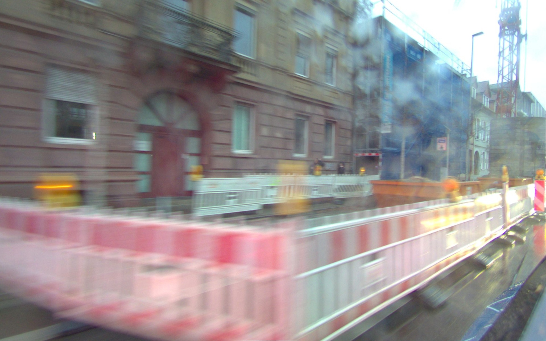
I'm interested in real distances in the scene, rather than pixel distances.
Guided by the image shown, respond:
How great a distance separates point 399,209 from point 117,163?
7.69 meters

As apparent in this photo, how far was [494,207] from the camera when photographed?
5683mm

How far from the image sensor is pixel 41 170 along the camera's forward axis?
269 inches

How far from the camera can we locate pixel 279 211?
885 centimetres

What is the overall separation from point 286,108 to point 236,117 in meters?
2.37

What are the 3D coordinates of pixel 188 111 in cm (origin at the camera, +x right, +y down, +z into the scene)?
(-285, -190, 1000)

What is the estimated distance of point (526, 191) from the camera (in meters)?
8.54

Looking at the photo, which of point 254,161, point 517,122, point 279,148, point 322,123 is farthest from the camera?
point 517,122

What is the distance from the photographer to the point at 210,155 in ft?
32.5

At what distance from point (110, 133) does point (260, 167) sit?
5.38 meters

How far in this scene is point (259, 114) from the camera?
11158 mm

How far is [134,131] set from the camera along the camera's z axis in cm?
816

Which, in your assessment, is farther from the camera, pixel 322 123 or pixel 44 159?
pixel 322 123

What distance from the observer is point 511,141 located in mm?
19450

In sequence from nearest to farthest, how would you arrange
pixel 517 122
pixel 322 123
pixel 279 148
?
pixel 279 148 → pixel 322 123 → pixel 517 122

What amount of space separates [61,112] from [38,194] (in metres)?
6.50

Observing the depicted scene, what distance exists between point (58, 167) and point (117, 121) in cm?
181

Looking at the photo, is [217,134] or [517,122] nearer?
[217,134]

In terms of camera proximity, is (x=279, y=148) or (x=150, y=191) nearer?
(x=150, y=191)

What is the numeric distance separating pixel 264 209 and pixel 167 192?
135 inches

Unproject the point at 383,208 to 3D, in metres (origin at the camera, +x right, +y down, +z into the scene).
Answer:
(3.07, 1.06, 7.58)

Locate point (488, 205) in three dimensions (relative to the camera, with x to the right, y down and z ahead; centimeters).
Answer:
(413, 69, 532)

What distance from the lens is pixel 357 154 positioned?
1543 centimetres
